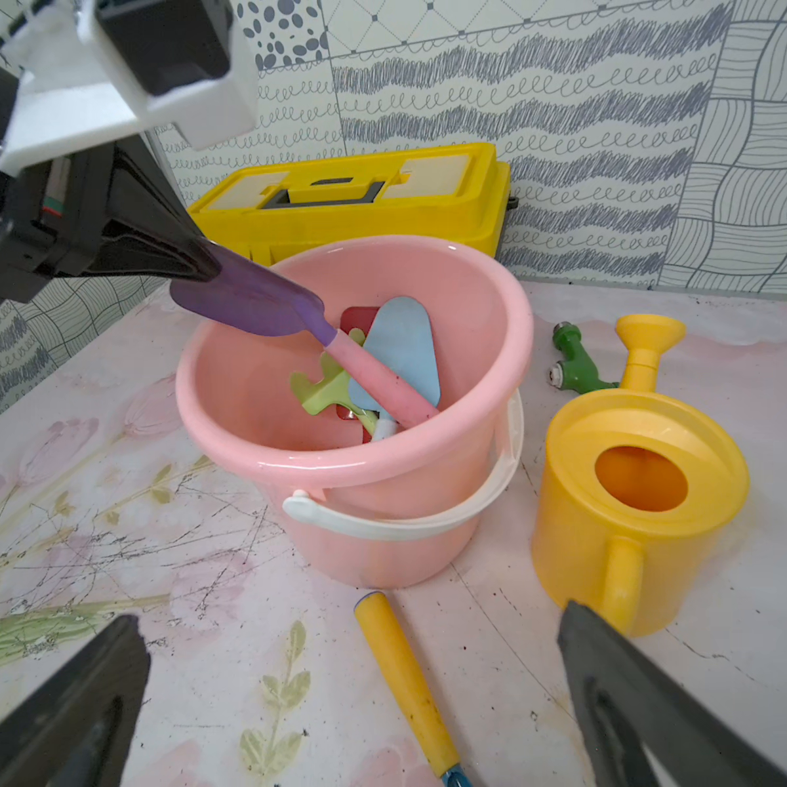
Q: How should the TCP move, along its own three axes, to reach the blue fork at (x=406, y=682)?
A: Right by 3.5 centimetres; down by 19.0 centimetres; forward by 10.6 centimetres
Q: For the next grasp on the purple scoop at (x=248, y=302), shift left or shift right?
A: Left
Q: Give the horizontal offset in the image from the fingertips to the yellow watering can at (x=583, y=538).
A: Right by 12.8 centimetres
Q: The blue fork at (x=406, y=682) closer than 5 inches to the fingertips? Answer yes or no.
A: No
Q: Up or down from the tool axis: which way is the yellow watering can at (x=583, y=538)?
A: Down
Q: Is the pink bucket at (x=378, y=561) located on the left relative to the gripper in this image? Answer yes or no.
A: No
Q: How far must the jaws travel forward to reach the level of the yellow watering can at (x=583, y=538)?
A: 12.0 centimetres
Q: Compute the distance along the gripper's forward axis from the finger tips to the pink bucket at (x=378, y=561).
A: 15.3 centimetres
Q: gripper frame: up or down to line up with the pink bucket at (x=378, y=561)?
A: Down
